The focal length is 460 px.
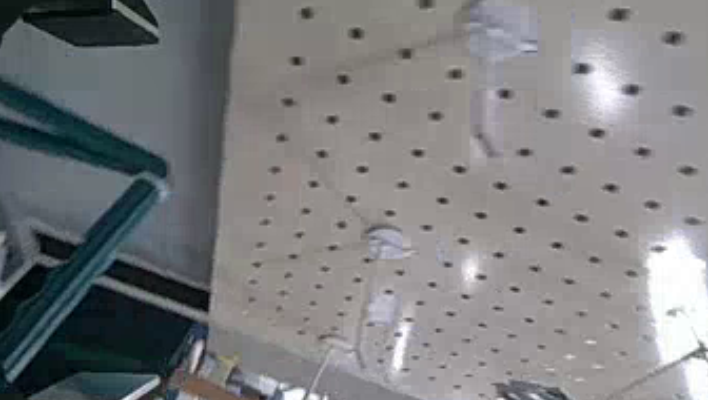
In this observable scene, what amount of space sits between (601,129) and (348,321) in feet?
0.929

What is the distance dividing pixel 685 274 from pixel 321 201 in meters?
0.260

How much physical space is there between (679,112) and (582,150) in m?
0.050

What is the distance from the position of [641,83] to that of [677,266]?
145 mm

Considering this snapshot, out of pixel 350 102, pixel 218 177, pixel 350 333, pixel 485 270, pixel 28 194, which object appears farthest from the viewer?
pixel 28 194

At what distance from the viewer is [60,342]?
40.4cm

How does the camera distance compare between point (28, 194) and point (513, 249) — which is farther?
point (28, 194)

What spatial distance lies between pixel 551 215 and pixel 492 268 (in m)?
0.067

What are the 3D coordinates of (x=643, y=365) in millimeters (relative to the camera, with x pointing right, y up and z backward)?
(250, -143, -374)

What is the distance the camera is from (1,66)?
14.74 inches

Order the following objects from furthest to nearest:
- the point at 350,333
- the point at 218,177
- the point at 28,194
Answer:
the point at 28,194
the point at 350,333
the point at 218,177

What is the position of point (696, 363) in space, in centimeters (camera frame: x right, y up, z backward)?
(28.2, -13.5, -35.3)

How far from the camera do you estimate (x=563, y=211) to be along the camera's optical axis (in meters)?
0.289

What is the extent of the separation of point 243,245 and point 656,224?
1.019 ft

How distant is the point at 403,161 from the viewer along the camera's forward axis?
0.297 metres

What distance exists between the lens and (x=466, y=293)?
0.367 m

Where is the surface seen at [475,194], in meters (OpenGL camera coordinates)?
(0.081, 0.003, -0.300)

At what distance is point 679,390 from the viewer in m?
0.385

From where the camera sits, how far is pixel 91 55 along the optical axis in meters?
0.343

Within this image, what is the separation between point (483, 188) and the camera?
0.294 m

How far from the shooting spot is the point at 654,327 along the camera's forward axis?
339 millimetres

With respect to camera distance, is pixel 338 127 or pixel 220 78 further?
pixel 220 78

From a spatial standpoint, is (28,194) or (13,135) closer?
(13,135)
